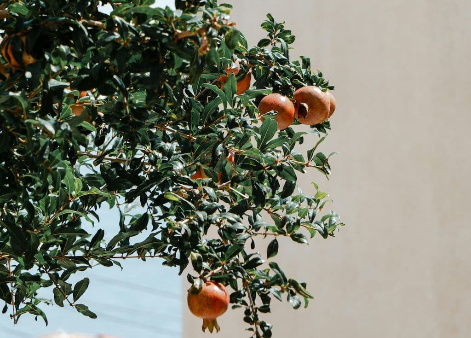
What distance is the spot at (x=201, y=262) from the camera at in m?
The scene depth at the spot at (x=201, y=262) is 1.70 m.
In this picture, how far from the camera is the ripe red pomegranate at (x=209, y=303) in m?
Looking through the camera, the ripe red pomegranate at (x=209, y=303) is about 1.72 m away.
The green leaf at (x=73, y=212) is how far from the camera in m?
The green leaf at (x=73, y=212) sits 1.85 m from the camera.
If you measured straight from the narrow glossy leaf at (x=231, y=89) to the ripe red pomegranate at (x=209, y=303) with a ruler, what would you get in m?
The ripe red pomegranate at (x=209, y=303) lies at a distance from the narrow glossy leaf at (x=231, y=89) of about 0.43 m.
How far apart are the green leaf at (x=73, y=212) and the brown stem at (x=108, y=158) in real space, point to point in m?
Measured in 3D, the distance from the green leaf at (x=73, y=212) to the brown stem at (x=108, y=158) is 0.22 m.
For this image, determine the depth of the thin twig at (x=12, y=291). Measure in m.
In camera coordinates, the thin twig at (x=12, y=291) has a depth of 1.95 m.
